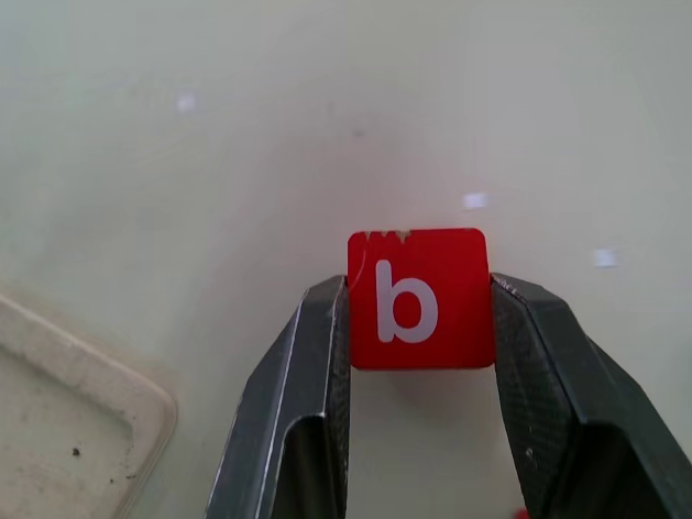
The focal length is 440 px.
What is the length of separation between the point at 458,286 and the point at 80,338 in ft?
0.304

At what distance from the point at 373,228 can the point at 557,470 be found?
0.212ft

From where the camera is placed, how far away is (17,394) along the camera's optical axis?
0.102 metres

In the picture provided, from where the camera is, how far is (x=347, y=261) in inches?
4.19

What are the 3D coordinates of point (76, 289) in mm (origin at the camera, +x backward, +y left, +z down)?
(-110, 69, 8)

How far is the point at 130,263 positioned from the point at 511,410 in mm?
96

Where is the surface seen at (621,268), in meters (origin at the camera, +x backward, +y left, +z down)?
(-0.105, -0.066, 0.002)

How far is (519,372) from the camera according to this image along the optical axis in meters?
0.076

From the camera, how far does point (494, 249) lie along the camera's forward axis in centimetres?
10.6

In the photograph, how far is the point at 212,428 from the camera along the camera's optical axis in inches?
4.00

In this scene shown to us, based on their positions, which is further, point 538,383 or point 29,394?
point 29,394

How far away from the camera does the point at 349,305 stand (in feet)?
0.321

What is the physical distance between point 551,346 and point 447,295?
0.031 meters

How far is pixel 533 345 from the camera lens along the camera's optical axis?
7.0 centimetres

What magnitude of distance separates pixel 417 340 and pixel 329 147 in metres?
0.057

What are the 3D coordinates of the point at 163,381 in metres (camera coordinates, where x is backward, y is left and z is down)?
(-0.104, 0.044, 0.029)

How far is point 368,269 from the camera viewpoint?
0.100 m

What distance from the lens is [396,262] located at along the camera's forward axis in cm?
10.0

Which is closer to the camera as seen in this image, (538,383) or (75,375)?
(538,383)

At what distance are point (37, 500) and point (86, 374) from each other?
0.028 meters
